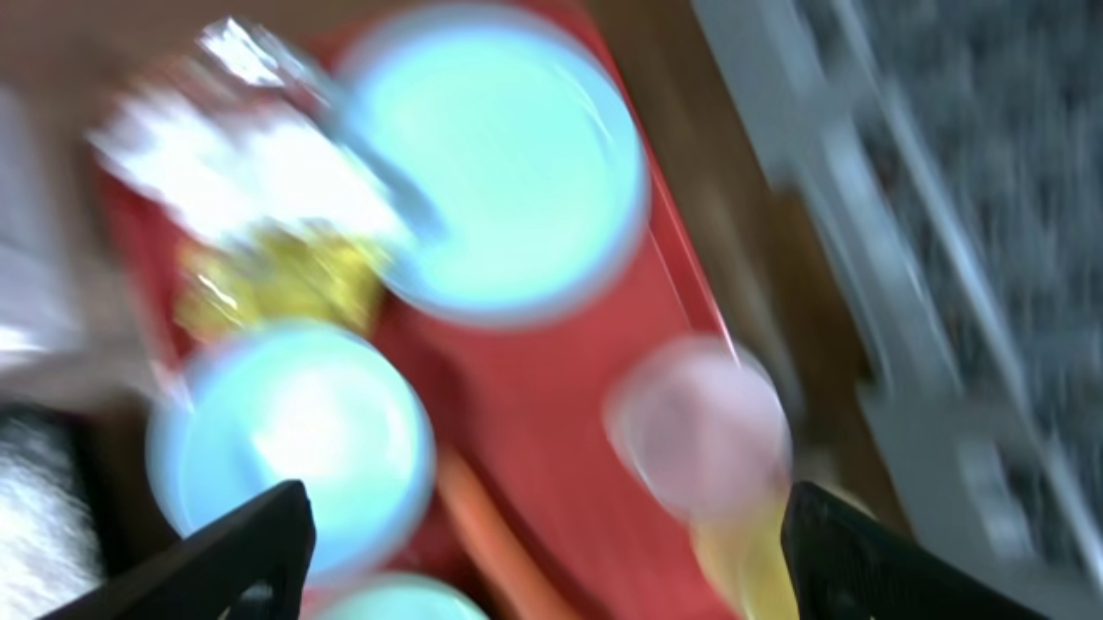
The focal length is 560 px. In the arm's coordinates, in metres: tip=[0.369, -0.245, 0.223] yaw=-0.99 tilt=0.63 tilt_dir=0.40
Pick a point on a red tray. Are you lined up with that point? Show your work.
Red tray: at (510, 386)
Spot straight below the gripper: (497, 435)
Error right in the image ≈ 0.007 m
Error up in the image ≈ 0.028 m
Image right, in the arm's axes = (cos(yaw), sin(yaw)) = (cos(-0.99), sin(-0.99)) = (0.549, -0.836)
Image up, in the arm's axes = (-sin(yaw), cos(yaw)) = (0.836, 0.549)
Move = error right × image right + error up × image up = 0.007 × (0.549, -0.836) + 0.028 × (0.836, 0.549) = (0.027, 0.010) m
Goal = tip + move = (0.369, -0.245) + (0.027, 0.010) = (0.396, -0.235) m
Distance to move = √(0.027² + 0.010²) = 0.029 m
Lined up (within 0.02 m)? 0.029 ≥ 0.02, so no
